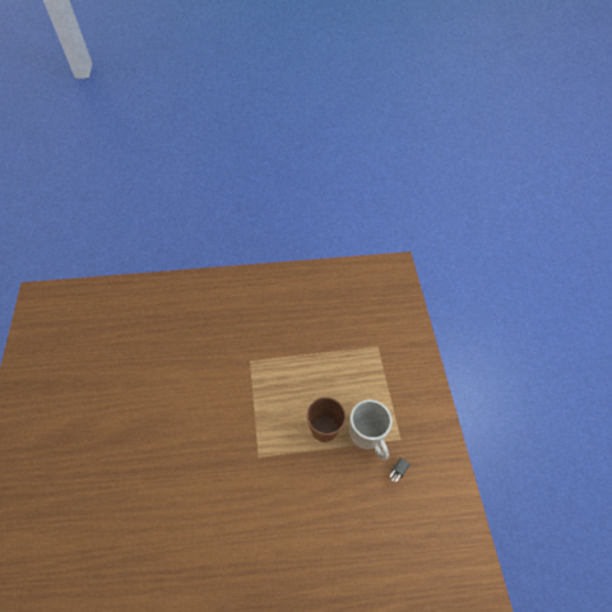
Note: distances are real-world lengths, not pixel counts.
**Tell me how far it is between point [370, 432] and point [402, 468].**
approximately 9 cm

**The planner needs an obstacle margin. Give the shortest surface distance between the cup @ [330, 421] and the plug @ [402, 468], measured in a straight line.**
approximately 12 cm

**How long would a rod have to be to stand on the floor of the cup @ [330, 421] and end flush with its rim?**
approximately 8 cm

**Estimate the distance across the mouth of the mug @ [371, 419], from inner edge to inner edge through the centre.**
approximately 7 cm

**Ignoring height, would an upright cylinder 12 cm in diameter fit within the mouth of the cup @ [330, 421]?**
no

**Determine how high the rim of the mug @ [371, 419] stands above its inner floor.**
approximately 8 cm

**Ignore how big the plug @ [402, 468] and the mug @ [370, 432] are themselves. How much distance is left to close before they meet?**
approximately 2 cm

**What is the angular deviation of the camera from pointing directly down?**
approximately 32°

